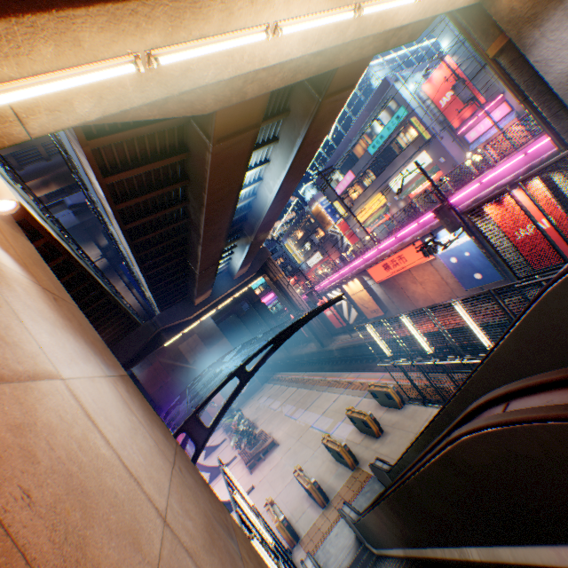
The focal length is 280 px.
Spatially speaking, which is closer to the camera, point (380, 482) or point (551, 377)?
point (551, 377)

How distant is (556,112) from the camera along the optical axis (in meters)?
10.3

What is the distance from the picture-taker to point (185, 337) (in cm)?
4072

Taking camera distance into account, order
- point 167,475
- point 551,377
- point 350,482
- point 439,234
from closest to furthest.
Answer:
point 551,377 < point 167,475 < point 350,482 < point 439,234

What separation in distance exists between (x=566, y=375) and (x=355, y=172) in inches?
1445

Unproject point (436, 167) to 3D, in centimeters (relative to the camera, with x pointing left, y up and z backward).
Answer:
(-1462, 1121, -2728)

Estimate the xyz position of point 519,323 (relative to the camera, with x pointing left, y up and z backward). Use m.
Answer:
(-2.80, -0.47, -3.38)

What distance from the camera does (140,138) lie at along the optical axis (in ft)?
31.6

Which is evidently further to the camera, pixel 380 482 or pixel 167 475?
pixel 380 482

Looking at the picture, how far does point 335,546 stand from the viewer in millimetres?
10453

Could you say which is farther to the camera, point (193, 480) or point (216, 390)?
point (216, 390)

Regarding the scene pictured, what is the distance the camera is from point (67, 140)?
9281mm

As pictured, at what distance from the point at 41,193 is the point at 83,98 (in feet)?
95.8

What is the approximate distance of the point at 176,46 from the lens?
14.0 feet

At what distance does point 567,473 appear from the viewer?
1.58 m

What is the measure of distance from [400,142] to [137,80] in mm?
30867

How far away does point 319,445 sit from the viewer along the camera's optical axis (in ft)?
56.0

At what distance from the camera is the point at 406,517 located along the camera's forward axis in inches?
173

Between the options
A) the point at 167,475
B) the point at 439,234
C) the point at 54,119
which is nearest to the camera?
the point at 167,475

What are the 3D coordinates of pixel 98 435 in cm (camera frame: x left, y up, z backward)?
(152, -124, -232)

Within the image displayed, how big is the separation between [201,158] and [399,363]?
12.5 m

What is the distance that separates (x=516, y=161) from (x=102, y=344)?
1874 centimetres

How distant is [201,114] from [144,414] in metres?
6.51
